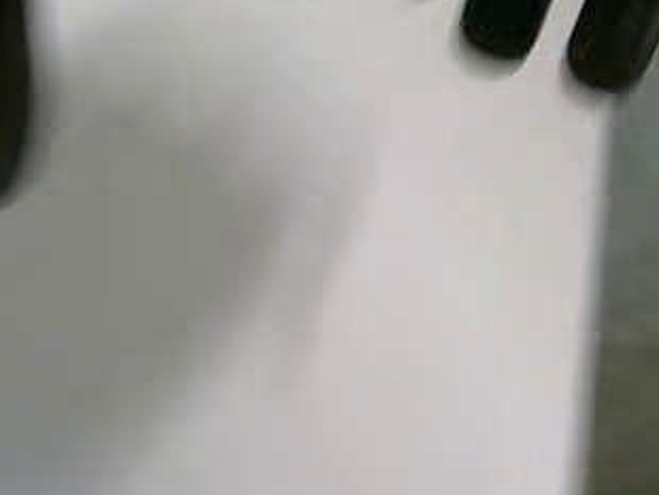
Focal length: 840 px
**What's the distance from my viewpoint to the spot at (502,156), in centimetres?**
approximately 40.7cm

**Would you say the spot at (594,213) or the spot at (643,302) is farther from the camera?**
the spot at (643,302)

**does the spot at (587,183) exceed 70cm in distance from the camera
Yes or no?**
no

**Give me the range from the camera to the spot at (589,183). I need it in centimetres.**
approximately 45.7cm

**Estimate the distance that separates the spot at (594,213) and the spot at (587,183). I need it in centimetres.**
approximately 1.8cm

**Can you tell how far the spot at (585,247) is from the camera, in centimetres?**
approximately 41.8cm

